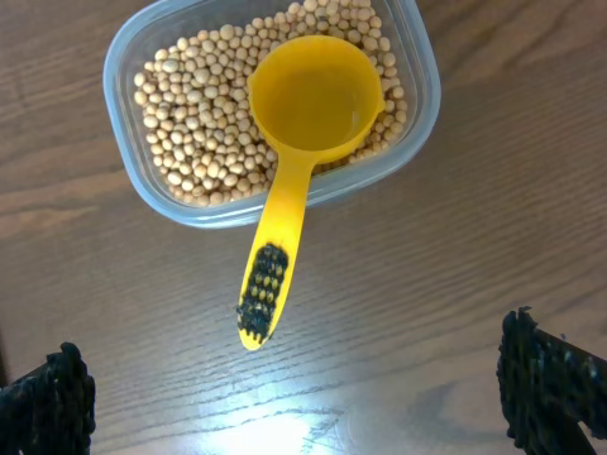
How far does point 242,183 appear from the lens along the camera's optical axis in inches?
8.55

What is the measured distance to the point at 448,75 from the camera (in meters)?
0.272

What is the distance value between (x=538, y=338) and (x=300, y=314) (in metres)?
0.199

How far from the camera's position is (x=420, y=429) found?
27.0 cm

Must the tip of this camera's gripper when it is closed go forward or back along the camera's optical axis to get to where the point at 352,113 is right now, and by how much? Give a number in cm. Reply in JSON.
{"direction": "forward", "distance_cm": 11.9}

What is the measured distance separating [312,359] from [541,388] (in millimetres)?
207

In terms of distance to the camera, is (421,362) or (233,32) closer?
(233,32)

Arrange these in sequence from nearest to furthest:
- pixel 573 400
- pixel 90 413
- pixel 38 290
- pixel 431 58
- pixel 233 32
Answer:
pixel 573 400 → pixel 90 413 → pixel 431 58 → pixel 233 32 → pixel 38 290

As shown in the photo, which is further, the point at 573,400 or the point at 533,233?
the point at 533,233

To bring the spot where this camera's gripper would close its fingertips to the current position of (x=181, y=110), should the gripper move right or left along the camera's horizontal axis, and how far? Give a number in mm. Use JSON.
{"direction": "left", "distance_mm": 60}

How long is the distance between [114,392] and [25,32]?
0.256 m

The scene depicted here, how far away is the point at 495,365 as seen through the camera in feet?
0.888

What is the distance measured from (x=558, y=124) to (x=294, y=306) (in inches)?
8.17

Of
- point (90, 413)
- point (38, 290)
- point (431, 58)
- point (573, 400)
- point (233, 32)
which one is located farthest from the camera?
point (38, 290)

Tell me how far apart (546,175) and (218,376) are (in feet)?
0.823

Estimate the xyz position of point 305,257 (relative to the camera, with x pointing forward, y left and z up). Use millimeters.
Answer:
(271, -1, -19)

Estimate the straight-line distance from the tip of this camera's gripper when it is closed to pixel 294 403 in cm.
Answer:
19.3

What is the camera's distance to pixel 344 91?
0.214m

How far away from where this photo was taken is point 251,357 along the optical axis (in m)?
0.270

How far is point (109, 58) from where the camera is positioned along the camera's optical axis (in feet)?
0.647

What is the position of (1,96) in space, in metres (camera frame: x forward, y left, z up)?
(0.270, 0.210, 0.091)

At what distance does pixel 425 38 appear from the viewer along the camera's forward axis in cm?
19.9

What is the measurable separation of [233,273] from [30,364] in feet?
0.504

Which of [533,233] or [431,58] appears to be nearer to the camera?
[431,58]

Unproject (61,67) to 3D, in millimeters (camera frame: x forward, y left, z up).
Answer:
(270, 167, 110)

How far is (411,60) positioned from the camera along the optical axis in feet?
0.674

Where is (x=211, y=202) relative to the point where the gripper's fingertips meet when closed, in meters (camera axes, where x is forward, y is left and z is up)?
(0.116, 0.042, 0.047)
